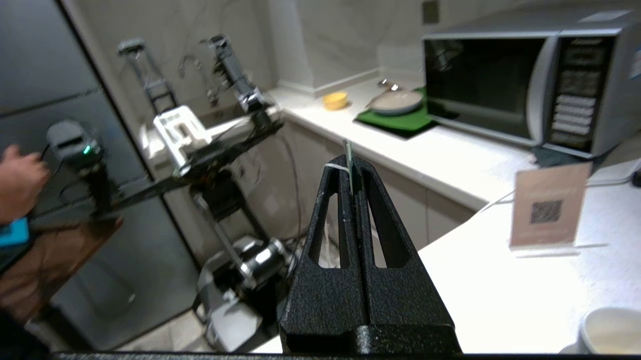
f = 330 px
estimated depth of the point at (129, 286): 161 centimeters
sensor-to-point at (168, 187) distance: 118 centimeters
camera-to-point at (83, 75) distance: 113 centimeters
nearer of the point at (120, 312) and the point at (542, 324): the point at (542, 324)
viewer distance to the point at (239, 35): 180 centimeters
